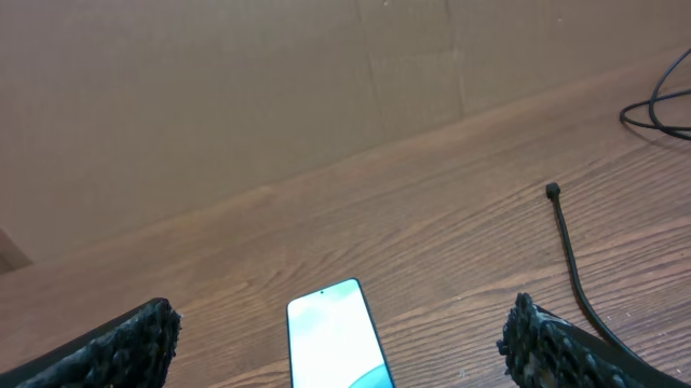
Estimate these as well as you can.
Operator: Find the distance between pixel (x=567, y=85) and the camera. Answer in a sentence.
Robot: Pixel (x=567, y=85) is at a depth of 636 millimetres.
Operator: Find out if pixel (x=181, y=91) is farther than 1000 millimetres from the camera
Yes or no?
Robot: No.
Operator: From the camera, how far is pixel (x=364, y=300)? Answer in a sentence.
Robot: The camera's distance to pixel (x=364, y=300) comes out to 324 millimetres.
Operator: So how far is pixel (x=615, y=138) from pixel (x=136, y=123)? Answer in a sentence.
Robot: Pixel (x=136, y=123) lies at a distance from pixel (x=615, y=138) of about 687 millimetres.
Operator: If I drew a straight line from pixel (x=181, y=91) to pixel (x=382, y=169), how long would it be? Answer in a sentence.
Robot: A straight line from pixel (x=181, y=91) to pixel (x=382, y=169) would be 337 millimetres long.
Operator: How do pixel (x=615, y=138) and pixel (x=136, y=123) compare, which is closer to the camera? Answer in a sentence.
Robot: Between pixel (x=615, y=138) and pixel (x=136, y=123), the one that comes first in depth is pixel (x=615, y=138).
